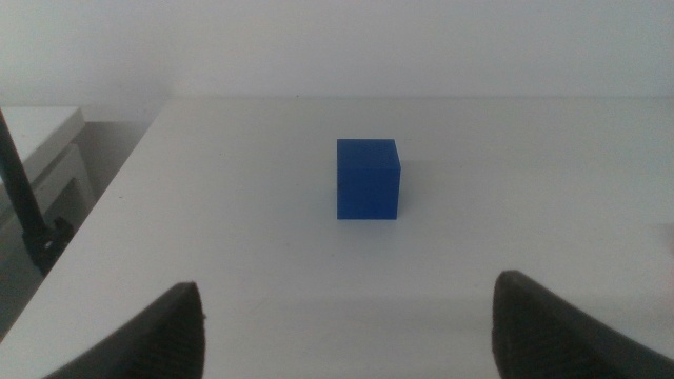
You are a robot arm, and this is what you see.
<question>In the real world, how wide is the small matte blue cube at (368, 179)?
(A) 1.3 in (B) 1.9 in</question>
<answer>(B)</answer>
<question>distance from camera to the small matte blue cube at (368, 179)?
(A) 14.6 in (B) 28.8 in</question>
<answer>(A)</answer>
